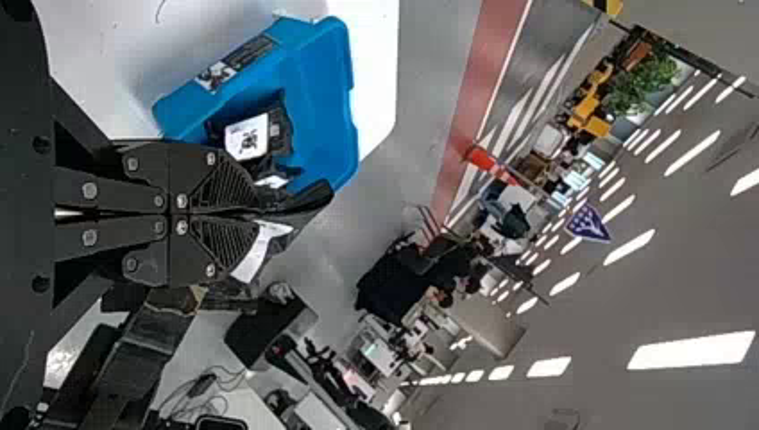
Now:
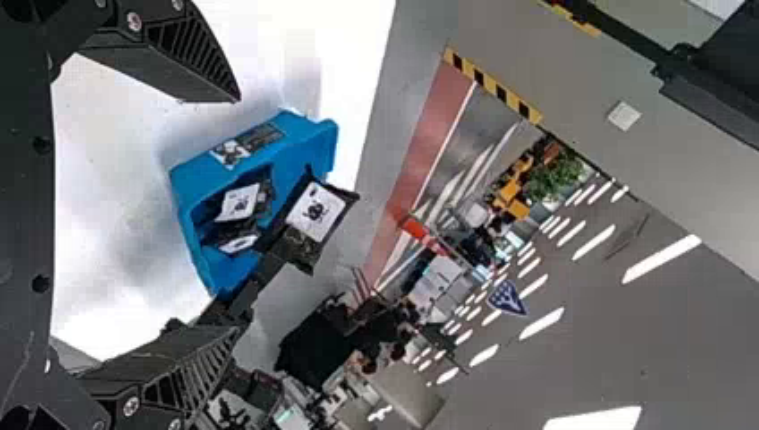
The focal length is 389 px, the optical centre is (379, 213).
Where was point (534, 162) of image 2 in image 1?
[614, 70]
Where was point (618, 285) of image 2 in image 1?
[725, 199]
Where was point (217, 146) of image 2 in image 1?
[202, 71]
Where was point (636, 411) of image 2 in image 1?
[749, 336]
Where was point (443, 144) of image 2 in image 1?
[504, 61]
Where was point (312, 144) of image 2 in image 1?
[322, 56]
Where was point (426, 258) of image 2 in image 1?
[497, 190]
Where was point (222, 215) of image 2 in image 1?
[231, 155]
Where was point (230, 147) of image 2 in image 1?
[216, 70]
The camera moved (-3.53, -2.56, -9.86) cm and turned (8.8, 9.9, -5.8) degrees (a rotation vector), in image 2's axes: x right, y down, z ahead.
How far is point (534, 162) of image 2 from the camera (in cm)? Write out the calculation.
In image 1: (614, 70)
Lens distortion: small
Corrected for the turn = (614, 70) rotated by (-8.8, -9.9, 5.8) degrees = (532, 162)
Disparity in x = 532 - 534 = -2 px, too small to triangulate
Depth by eye ~ 1016.9 cm
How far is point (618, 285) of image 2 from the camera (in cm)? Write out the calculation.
In image 1: (725, 199)
Lens distortion: small
Corrected for the turn = (725, 199) rotated by (-8.8, -9.9, 5.8) degrees = (620, 285)
Disparity in x = 620 - 618 = 2 px, too small to triangulate
Depth by eye ~ 459.3 cm
